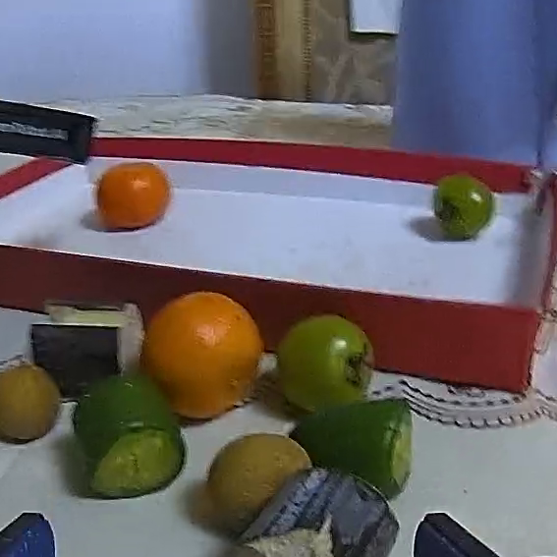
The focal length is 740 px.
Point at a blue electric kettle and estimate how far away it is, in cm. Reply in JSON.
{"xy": [500, 11], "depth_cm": 41.0}
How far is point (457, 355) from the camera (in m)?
0.263
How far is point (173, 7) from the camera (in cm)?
102.3
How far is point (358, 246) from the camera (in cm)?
38.7
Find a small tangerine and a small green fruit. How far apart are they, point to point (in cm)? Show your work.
Small tangerine: at (132, 194), depth ~ 40.7 cm
Small green fruit: at (463, 204), depth ~ 37.1 cm
Gap in the image plane ~ 17.9 cm
Depth gap = 40.7 - 37.1 = 3.6 cm
Distance = sqrt(gap in the image plane**2 + depth gap**2) = sqrt(17.9**2 + 3.6**2) = 18.3 cm
